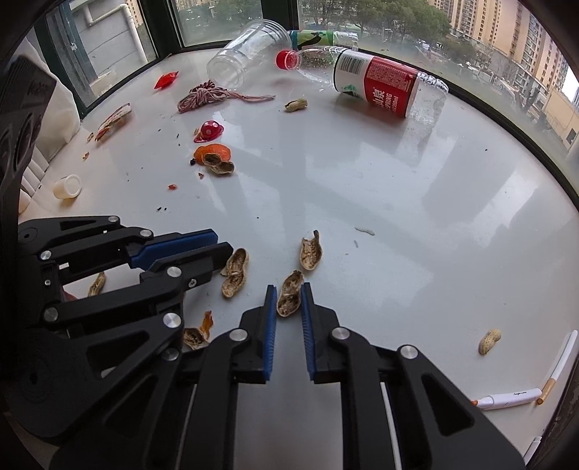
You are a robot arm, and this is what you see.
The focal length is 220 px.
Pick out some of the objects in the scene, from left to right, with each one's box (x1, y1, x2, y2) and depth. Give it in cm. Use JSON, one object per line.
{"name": "red candy wrapper", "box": [154, 71, 178, 89], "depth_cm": 31.2}
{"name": "pink string bundle", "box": [177, 80, 275, 113], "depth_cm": 23.2}
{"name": "orange peel", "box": [193, 144, 231, 164], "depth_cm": 18.4}
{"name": "plastic bottle", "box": [276, 46, 448, 124], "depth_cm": 16.2}

